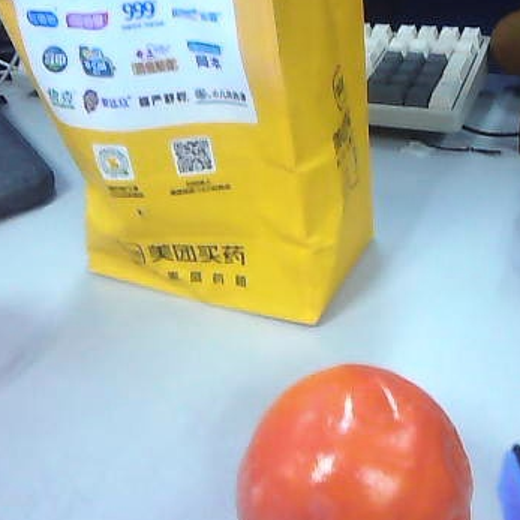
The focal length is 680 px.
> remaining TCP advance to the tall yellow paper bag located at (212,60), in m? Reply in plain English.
For the fingertips to be even with the tall yellow paper bag located at (212,60), the arm must advance 0.225 m.
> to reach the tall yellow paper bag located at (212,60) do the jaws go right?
No.
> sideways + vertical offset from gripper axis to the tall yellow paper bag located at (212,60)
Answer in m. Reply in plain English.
The alignment correction needed for the tall yellow paper bag located at (212,60) in gripper coordinates is 0.037 m to the left and 0.026 m down.
